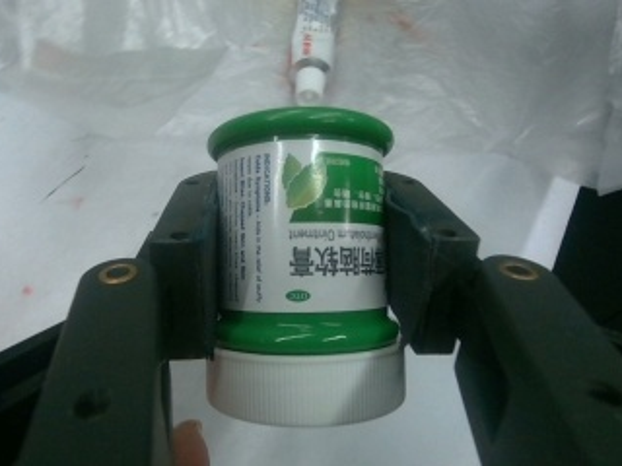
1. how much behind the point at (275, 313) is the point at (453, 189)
0.122 m
